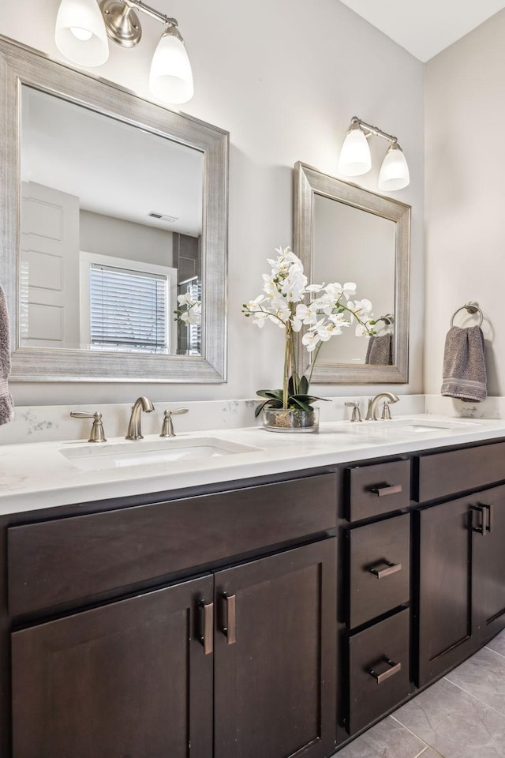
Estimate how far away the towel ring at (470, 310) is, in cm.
211.5
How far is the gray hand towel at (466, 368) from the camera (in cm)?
201.8
